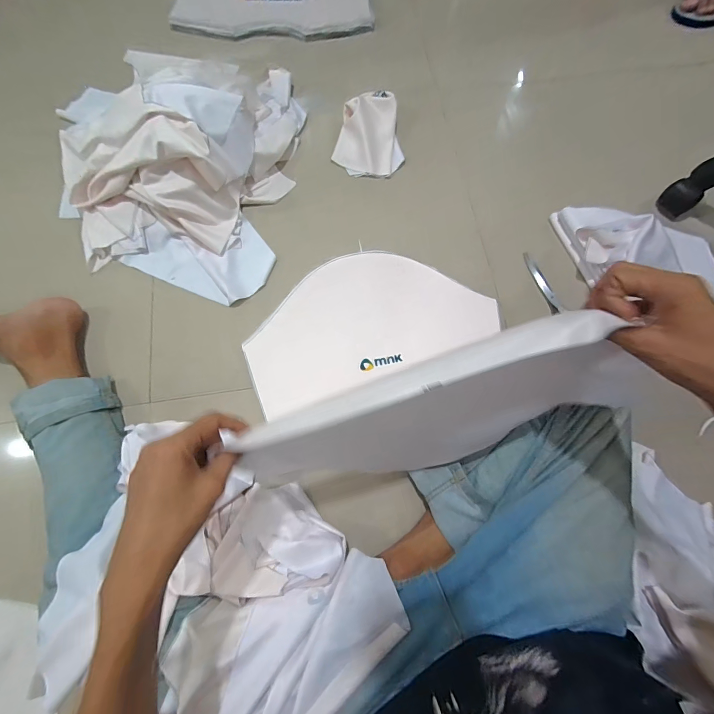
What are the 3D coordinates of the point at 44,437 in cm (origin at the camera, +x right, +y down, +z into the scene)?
(-42.1, 10.8, 47.0)

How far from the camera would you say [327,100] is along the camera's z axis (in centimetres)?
75.9

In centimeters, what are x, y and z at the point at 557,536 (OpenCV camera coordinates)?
(23.5, 21.0, 40.8)

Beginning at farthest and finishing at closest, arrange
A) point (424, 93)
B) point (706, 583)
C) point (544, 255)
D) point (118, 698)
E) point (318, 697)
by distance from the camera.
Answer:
point (424, 93) → point (544, 255) → point (706, 583) → point (318, 697) → point (118, 698)

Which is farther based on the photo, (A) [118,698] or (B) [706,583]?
(B) [706,583]

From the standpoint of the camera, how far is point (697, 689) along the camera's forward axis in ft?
1.334

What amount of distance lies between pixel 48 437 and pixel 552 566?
65.1cm

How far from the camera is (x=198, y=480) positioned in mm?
271

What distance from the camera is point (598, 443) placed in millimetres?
428

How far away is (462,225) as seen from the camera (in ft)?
2.147

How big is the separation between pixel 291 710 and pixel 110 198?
2.554ft

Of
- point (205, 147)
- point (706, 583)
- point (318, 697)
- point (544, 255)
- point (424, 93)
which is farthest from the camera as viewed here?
point (424, 93)

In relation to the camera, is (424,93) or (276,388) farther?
(424,93)

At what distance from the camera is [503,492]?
0.446m

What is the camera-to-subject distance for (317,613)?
387 mm

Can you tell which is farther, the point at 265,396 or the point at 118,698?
the point at 265,396

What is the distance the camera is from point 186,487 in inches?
10.40

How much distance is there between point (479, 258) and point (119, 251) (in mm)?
646

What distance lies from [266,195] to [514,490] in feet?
2.131

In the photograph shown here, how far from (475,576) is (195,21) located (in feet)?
3.885

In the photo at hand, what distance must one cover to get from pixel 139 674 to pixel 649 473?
64.2 cm

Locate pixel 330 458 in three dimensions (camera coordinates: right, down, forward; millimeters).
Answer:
(-31, 119, 406)

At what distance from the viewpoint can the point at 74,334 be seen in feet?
1.845
